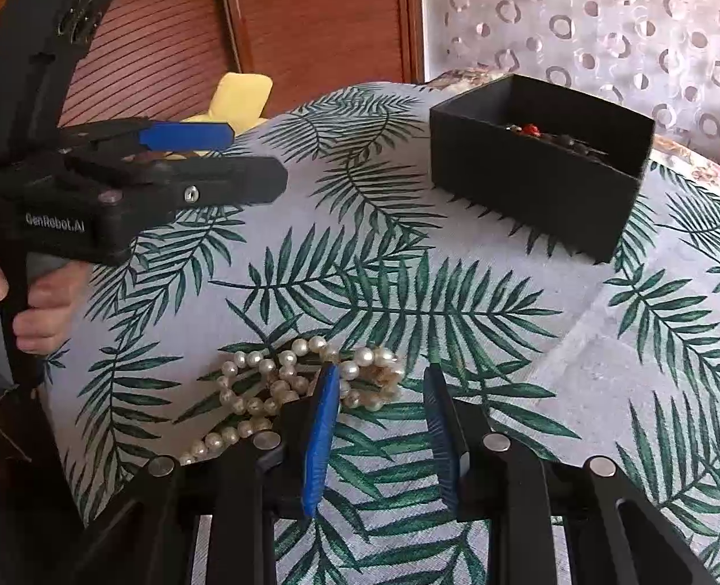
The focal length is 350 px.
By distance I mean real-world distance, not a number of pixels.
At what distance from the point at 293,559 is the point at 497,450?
8.4 cm

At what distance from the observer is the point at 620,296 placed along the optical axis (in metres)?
0.147

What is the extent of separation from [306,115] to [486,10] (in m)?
1.977

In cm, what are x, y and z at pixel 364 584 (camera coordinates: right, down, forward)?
(0.0, 9.8, 8.9)

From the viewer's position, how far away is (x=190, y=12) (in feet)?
1.868

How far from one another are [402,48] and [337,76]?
354 millimetres

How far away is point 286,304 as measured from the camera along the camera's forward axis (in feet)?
0.579

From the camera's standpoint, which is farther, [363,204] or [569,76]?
[569,76]

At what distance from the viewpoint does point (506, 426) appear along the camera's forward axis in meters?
0.119

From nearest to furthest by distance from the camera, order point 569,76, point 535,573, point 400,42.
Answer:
1. point 535,573
2. point 400,42
3. point 569,76

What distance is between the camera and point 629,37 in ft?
3.371

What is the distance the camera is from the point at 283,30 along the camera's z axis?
758 millimetres

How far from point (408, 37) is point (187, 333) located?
1.393m

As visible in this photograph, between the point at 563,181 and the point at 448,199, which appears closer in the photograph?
the point at 563,181

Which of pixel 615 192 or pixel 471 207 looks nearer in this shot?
pixel 615 192

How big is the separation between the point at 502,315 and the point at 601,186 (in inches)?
3.23

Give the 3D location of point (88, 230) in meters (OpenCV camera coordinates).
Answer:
(-0.076, -0.017, 0.076)

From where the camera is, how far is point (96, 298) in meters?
0.205

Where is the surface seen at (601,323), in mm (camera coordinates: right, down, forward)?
(114, 15, 139)

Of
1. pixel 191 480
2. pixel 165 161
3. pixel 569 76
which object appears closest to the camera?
pixel 191 480

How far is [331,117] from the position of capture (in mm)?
343

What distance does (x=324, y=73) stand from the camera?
0.942m
